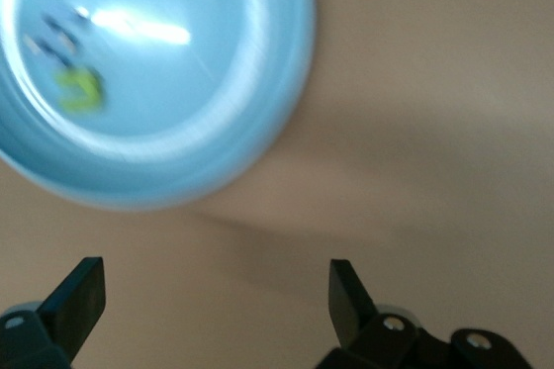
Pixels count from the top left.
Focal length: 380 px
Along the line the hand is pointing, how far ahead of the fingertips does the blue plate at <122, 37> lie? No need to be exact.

Still 2 inches.

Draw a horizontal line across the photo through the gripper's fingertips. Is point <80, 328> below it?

Yes.

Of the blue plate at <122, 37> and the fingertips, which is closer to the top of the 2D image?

The blue plate at <122, 37> is nearer the top of the 2D image than the fingertips.

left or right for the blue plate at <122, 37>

Left, judging by the image.

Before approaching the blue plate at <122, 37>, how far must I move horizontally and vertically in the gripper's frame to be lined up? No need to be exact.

Move the gripper 2 inches left and 4 inches up.

